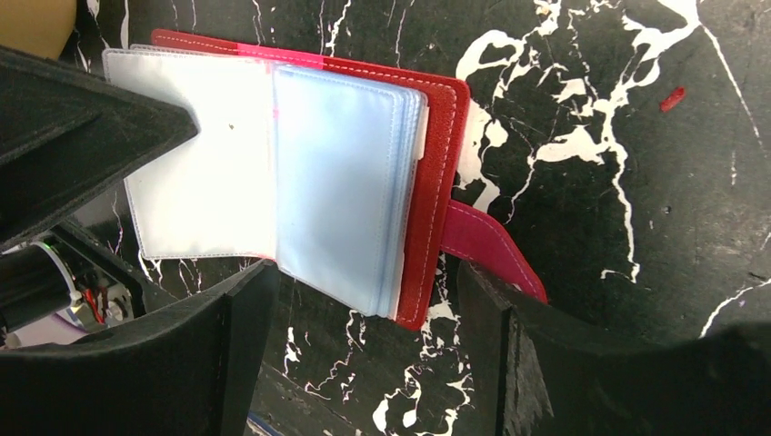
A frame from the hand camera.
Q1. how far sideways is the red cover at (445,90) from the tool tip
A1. right by 0.028 m

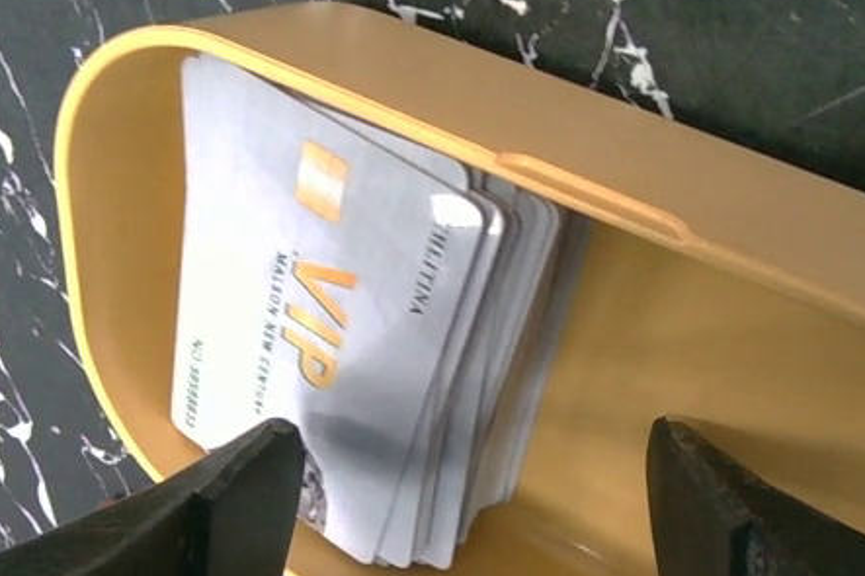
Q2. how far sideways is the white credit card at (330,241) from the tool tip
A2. left by 0.021 m

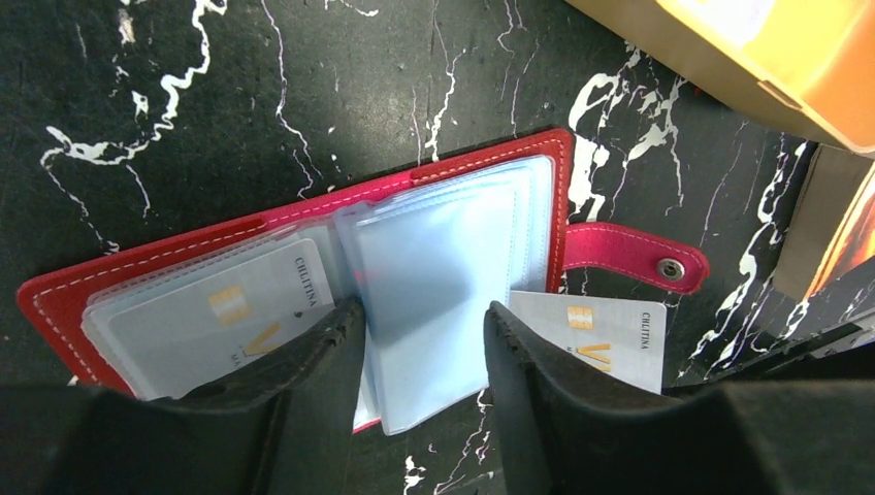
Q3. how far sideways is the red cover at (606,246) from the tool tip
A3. right by 0.073 m

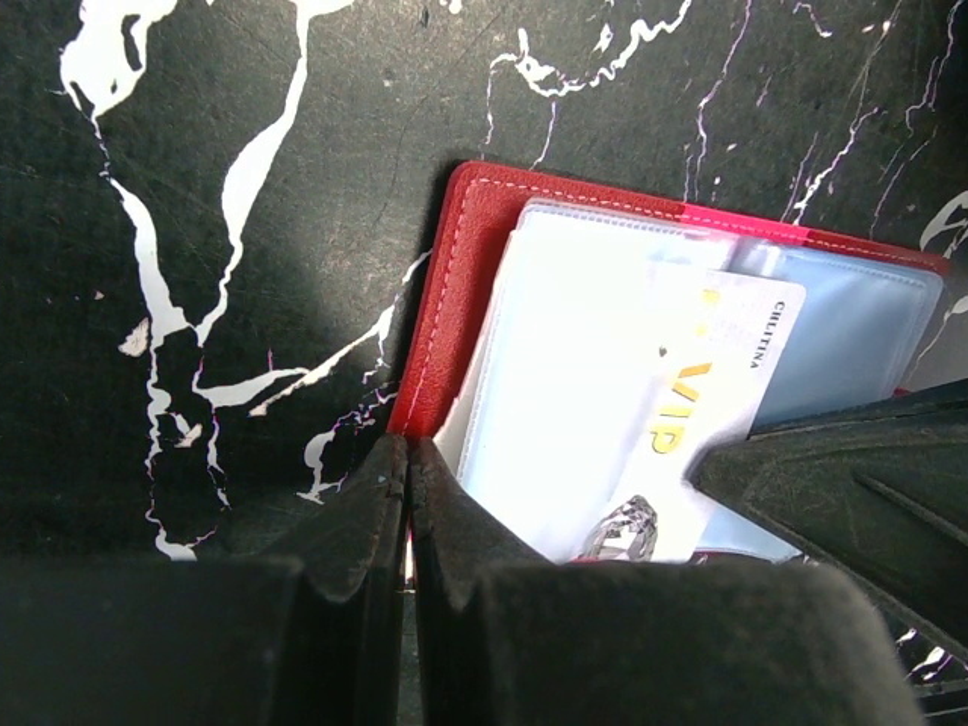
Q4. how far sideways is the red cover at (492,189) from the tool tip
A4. right by 0.017 m

